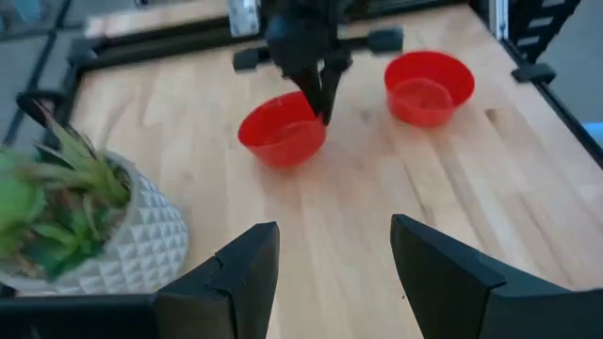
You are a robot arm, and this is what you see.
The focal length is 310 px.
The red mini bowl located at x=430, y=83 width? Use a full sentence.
Edge to edge, the red mini bowl located at x=430, y=83 spans 0.116 m.
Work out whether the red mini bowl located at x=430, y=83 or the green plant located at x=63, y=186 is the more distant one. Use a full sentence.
When the red mini bowl located at x=430, y=83 and the green plant located at x=63, y=186 are compared by camera distance, the farther is the red mini bowl.
